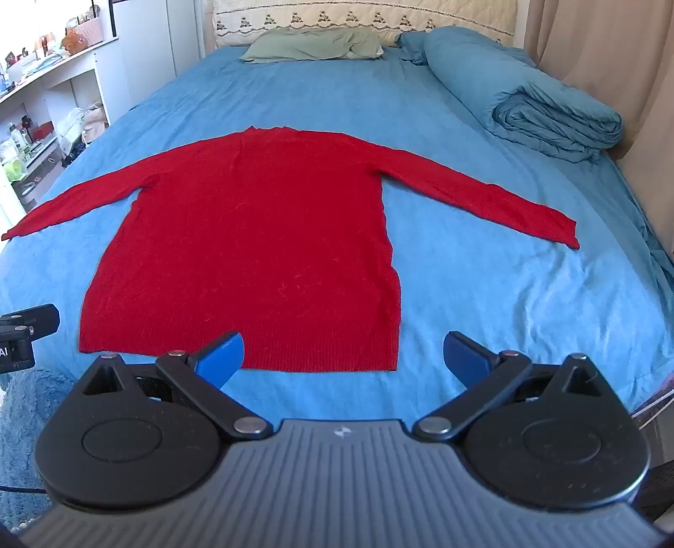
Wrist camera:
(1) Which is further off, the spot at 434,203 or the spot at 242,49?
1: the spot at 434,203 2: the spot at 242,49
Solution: 2
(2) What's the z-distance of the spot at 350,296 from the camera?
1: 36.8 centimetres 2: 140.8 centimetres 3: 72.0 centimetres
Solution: 1
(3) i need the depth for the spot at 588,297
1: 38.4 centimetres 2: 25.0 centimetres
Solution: 1
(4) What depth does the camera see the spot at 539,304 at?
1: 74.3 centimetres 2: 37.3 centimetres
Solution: 2
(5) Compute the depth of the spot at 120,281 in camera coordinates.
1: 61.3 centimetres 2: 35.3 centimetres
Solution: 2
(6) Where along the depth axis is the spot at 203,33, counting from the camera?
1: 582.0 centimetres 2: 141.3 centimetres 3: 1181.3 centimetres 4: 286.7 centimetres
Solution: 2
